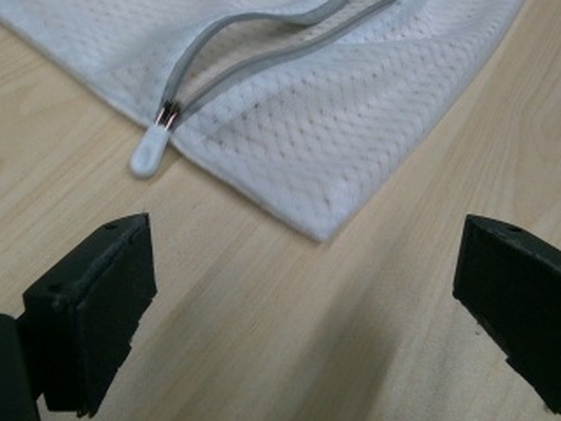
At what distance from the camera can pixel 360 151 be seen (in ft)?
0.503

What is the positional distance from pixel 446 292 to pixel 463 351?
1.9 cm

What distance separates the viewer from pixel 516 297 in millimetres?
78

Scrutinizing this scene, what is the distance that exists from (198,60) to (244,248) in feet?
0.288

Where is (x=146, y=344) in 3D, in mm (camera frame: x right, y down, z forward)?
(-39, 39, 110)

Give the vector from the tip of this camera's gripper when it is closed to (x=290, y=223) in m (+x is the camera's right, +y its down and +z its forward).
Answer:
(-0.004, -0.003, 0.021)

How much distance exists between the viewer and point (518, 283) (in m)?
0.077

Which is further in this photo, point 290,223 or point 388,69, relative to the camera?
point 388,69

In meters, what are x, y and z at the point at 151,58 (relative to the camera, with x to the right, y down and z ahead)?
(-0.055, -0.065, 0.162)

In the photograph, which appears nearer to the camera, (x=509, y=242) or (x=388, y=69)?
(x=509, y=242)

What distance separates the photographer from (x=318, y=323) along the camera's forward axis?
11.9 centimetres

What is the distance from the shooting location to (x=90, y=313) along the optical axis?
62 mm

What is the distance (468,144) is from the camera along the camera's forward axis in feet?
0.530

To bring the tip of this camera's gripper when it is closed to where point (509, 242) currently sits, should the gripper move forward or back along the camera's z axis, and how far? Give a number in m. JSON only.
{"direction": "back", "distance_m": 0.035}

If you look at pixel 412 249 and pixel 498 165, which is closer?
pixel 412 249

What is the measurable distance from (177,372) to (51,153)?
9.2 cm

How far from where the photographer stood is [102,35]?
168 millimetres

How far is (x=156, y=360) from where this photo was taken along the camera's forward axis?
109 millimetres

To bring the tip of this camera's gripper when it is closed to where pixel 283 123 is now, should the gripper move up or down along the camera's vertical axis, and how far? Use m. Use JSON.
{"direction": "up", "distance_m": 0.043}

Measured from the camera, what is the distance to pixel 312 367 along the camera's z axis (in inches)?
4.44

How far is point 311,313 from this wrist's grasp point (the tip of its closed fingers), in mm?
26

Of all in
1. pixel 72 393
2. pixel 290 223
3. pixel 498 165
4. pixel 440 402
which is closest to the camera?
pixel 72 393

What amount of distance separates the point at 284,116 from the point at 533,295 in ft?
0.361

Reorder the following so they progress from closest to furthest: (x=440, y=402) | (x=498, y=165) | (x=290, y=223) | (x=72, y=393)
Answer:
(x=72, y=393), (x=440, y=402), (x=290, y=223), (x=498, y=165)

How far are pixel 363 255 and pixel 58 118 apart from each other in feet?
0.414

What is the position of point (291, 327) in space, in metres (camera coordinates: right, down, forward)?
(0.003, 0.036, 0.117)
